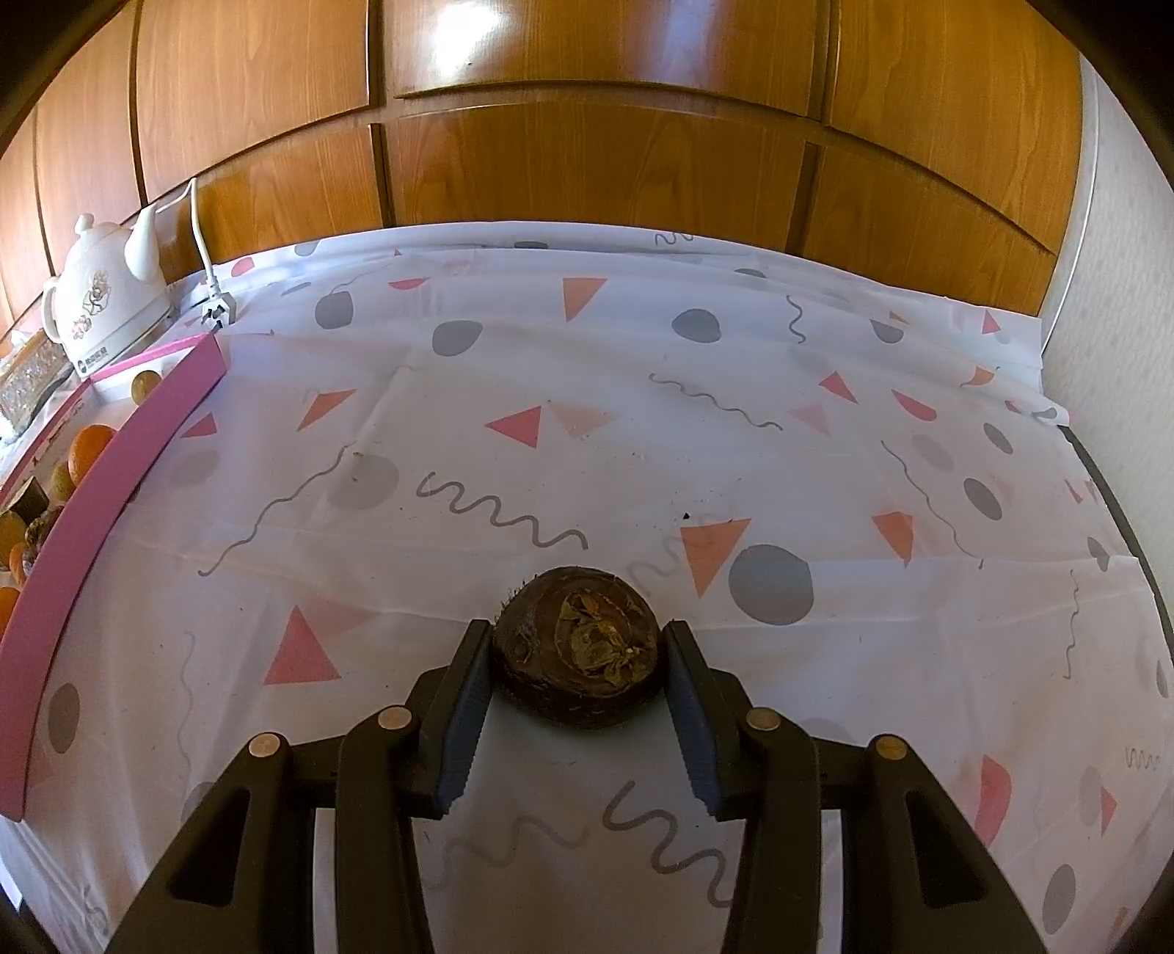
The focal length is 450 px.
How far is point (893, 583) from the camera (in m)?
0.138
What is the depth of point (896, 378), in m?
0.239
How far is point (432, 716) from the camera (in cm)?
7.7
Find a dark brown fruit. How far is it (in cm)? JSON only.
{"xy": [577, 650], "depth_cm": 10.2}
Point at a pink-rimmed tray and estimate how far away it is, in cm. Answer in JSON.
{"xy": [205, 365], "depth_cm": 19.7}
